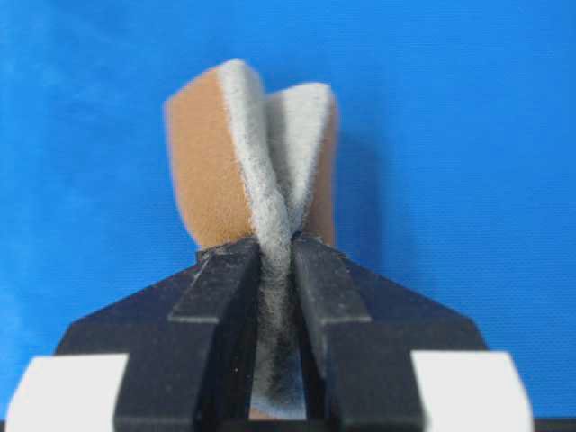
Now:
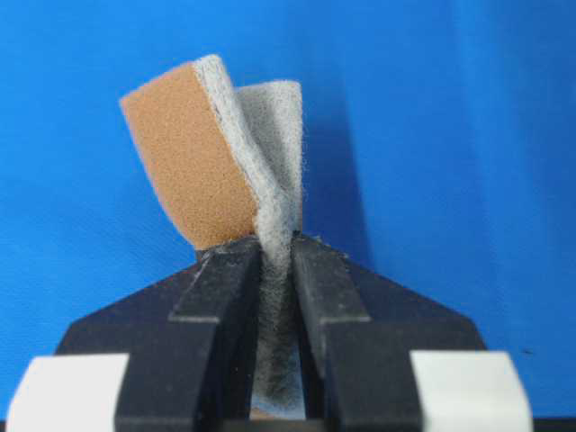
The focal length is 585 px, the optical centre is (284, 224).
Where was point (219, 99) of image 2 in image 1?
moved
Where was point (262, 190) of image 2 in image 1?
moved
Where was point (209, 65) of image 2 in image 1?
moved
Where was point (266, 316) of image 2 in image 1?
moved
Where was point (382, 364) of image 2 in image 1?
on the gripper
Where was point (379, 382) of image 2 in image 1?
on the gripper
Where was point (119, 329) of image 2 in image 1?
on the gripper
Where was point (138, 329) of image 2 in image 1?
on the gripper
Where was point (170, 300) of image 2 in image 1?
on the gripper
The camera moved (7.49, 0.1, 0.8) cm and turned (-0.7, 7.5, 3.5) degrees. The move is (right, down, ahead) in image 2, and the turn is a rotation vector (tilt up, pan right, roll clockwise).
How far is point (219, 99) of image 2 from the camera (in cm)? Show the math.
Match in image 1: it moved, so can't triangulate
Depth ≈ 15.8 cm
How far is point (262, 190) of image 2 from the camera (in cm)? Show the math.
Match in image 1: it moved, so can't triangulate
Depth ≈ 15.3 cm
